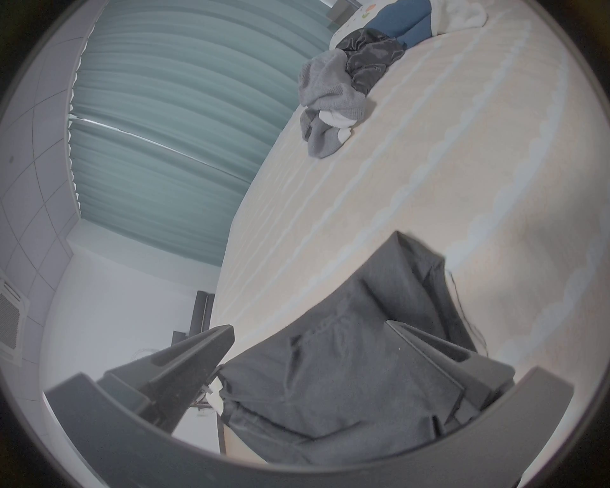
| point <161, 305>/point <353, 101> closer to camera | point <353, 101> |
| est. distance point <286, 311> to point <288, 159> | 50.0 cm |
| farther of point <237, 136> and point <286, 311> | point <237, 136> |
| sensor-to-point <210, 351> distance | 6.2 cm |
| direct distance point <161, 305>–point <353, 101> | 273.8 cm |
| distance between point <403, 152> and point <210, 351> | 23.7 cm |
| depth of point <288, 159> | 54.2 cm |
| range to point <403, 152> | 15.3 cm |
